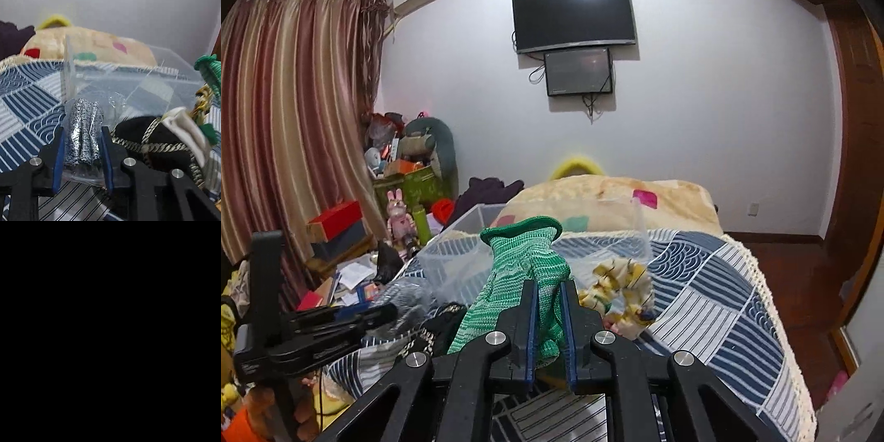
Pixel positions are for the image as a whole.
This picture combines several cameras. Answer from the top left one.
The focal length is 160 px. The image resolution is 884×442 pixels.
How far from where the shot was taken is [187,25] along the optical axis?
167.4 cm

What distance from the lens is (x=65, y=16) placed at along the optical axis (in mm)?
1292

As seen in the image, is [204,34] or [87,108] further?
[204,34]

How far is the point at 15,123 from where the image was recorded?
0.19m

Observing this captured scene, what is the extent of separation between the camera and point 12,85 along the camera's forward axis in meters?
0.24

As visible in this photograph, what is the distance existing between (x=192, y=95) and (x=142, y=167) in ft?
0.76

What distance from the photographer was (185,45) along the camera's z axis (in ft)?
6.12

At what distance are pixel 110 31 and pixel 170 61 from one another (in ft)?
4.47

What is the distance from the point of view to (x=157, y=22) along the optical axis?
5.142ft

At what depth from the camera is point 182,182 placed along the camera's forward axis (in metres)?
0.07

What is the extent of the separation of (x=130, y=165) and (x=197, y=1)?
2.25 m

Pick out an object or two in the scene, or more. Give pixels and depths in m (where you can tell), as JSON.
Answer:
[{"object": "blue patterned tablecloth", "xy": [21, 121], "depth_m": 0.195}, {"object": "clear plastic bin", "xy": [168, 69]}]

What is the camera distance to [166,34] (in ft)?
5.56

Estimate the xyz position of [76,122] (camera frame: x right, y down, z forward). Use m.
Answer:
(-0.025, 0.009, 0.116)

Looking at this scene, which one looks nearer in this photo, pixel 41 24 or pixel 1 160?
pixel 1 160

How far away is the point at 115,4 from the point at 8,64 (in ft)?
4.69

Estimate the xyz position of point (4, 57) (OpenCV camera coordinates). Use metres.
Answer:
(-0.435, -0.213, 0.523)

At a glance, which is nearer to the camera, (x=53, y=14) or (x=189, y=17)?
(x=53, y=14)
